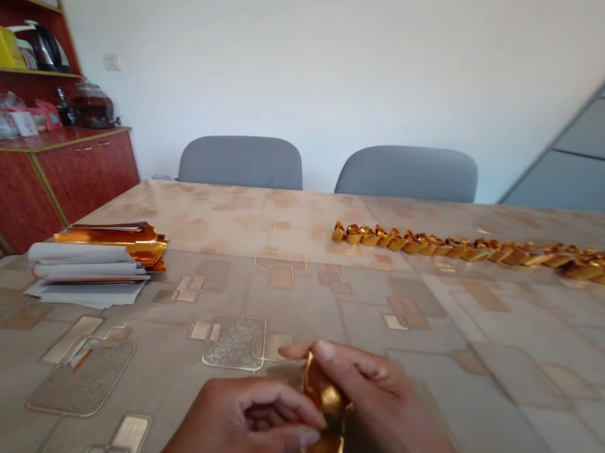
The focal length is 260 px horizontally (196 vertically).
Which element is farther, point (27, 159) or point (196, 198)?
point (27, 159)

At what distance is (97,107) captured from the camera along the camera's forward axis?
47.91 inches

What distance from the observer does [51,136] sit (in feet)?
3.87

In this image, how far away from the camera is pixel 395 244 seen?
540mm

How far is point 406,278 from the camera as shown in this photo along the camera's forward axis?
47.1 centimetres

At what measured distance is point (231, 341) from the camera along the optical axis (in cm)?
29.3

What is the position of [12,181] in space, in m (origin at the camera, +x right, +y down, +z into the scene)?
(-1.214, -0.254, 0.862)

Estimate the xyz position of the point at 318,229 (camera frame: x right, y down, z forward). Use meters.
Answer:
(0.030, 0.008, 0.577)

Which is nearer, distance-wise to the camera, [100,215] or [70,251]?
[70,251]

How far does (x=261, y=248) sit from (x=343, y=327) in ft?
0.69

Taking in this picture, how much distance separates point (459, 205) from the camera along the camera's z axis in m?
0.84

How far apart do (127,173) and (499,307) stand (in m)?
1.85

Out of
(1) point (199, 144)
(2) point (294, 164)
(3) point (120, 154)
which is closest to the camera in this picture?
(1) point (199, 144)

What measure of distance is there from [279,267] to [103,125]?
1.66 metres

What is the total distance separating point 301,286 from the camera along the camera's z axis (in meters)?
0.40

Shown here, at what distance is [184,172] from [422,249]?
0.69m

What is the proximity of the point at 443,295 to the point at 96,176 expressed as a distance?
1.60 metres

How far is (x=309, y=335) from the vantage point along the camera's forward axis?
327mm

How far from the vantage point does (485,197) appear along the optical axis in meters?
1.85

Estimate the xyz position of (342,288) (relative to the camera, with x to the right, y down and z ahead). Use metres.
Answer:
(0.056, 0.121, 0.417)

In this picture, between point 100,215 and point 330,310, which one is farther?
point 100,215

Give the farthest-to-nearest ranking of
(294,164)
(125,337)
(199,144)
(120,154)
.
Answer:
(120,154) → (294,164) → (199,144) → (125,337)

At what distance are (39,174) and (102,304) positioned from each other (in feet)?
3.58
